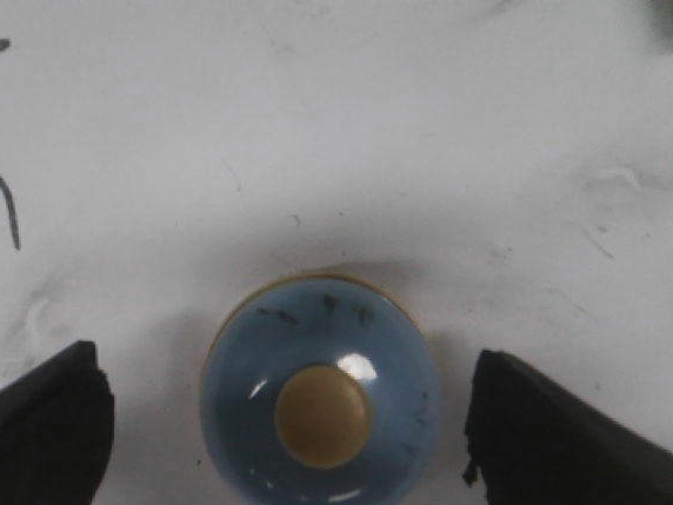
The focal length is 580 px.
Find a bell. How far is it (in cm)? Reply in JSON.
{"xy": [319, 412], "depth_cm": 12.2}
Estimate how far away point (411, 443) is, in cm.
13.0
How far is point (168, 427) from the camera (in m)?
0.166
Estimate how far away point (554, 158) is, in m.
0.173
